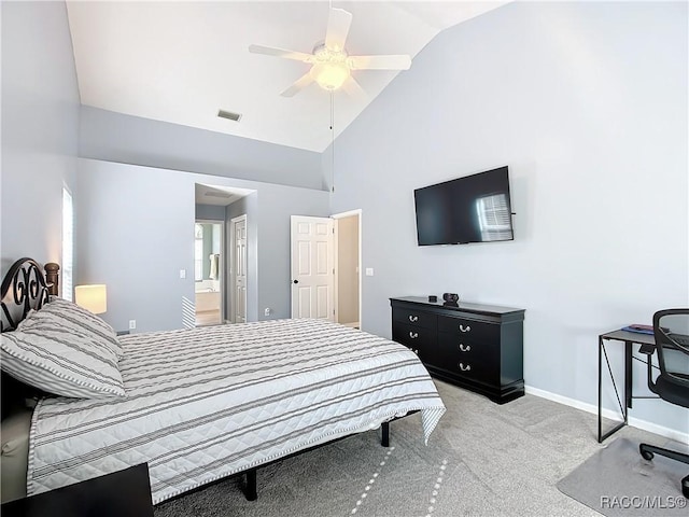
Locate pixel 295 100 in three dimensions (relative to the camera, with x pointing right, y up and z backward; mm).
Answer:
(-729, 2346, -5211)

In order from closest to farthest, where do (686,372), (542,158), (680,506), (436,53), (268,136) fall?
(680,506)
(686,372)
(542,158)
(436,53)
(268,136)

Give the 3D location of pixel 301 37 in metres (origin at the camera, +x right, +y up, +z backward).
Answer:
(-0.49, 2.57, -4.06)

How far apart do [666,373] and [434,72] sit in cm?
378

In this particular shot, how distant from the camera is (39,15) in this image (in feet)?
7.53

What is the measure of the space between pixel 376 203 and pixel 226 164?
2568mm

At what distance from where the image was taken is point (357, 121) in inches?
223

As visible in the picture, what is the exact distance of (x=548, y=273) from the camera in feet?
10.7

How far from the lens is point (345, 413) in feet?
6.33

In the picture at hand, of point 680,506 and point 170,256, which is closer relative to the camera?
point 680,506

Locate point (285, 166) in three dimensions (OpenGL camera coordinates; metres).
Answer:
(-1.06, 1.66, -6.33)

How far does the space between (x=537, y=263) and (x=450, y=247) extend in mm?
1019

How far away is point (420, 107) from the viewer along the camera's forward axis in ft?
14.8

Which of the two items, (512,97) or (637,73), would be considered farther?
(512,97)

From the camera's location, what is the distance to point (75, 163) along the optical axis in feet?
13.8

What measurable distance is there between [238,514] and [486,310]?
2.53m

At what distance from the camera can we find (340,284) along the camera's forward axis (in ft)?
21.6

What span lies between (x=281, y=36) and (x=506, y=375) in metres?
4.32

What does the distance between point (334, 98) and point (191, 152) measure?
93.9 inches

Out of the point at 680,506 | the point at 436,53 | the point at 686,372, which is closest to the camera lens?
the point at 680,506

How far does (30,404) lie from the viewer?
1.45 m

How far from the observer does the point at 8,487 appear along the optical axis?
121 centimetres

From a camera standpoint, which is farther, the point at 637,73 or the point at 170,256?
the point at 170,256
